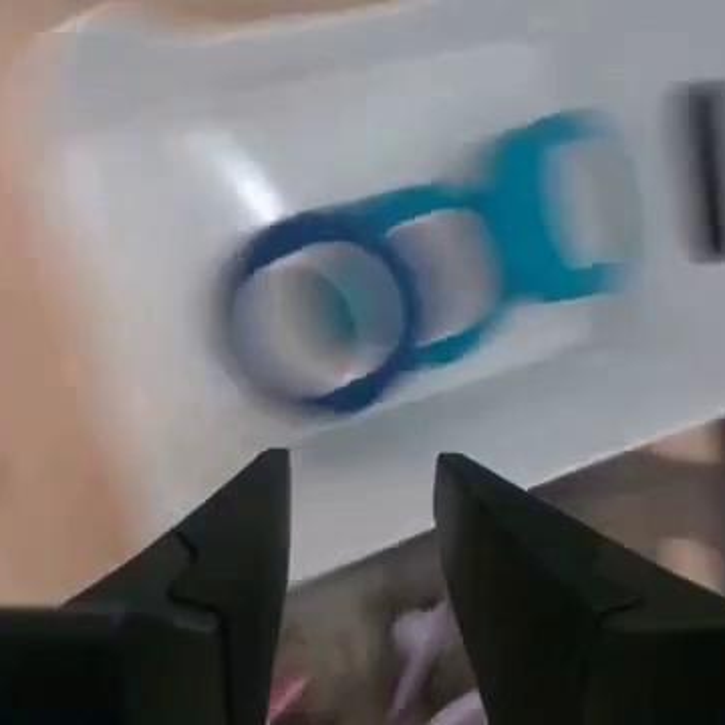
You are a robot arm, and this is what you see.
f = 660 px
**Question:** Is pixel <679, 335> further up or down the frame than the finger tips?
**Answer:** up

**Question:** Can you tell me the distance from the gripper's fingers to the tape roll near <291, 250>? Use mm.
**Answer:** 94

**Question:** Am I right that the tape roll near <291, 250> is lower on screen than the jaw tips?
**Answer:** no

